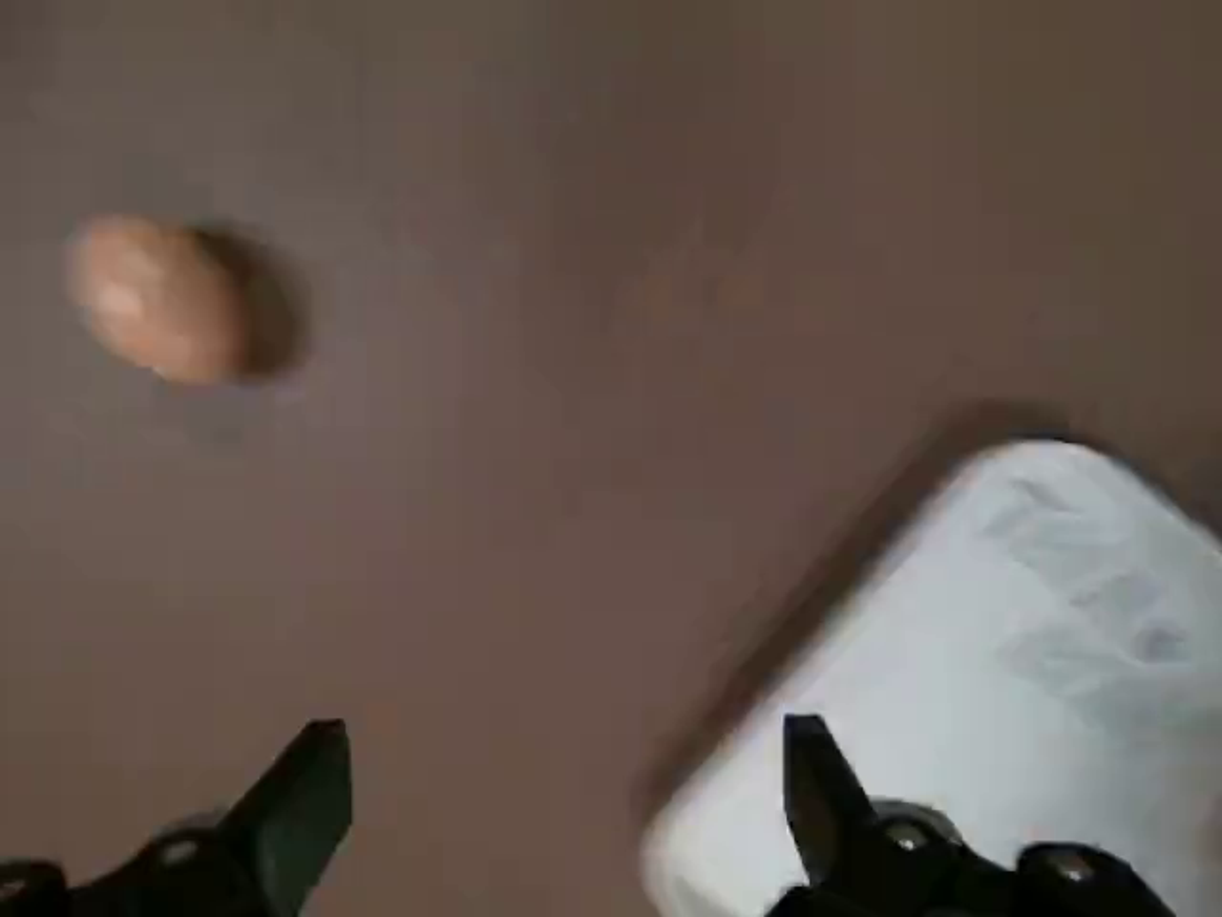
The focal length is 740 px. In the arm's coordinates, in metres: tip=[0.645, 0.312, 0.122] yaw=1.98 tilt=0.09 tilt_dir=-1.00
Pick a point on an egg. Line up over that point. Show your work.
Egg: pixel (157, 295)
Going straight down, the gripper lands at: (620, 569)
Offset right in the picture ~ -0.144 m
Offset up in the picture ~ 0.098 m
Picture right, in the arm's axes = (cos(yaw), sin(yaw)) = (cos(1.98), sin(1.98)) = (-0.398, 0.917)
Picture up, in the arm's axes = (-sin(yaw), cos(yaw)) = (-0.917, -0.398)
Move = offset right * picture right + offset up * picture up = -0.144 * (-0.398, 0.917) + 0.098 * (-0.917, -0.398) = (-0.033, -0.171) m
New position = tip + move = (0.645, 0.312) + (-0.033, -0.171) = (0.612, 0.141) m
Length of the move = sqrt((-0.033)**2 + (-0.171)**2) = 0.174 m
Lined up before the move (within 0.02 m)? 0.174 >= 0.02, so no
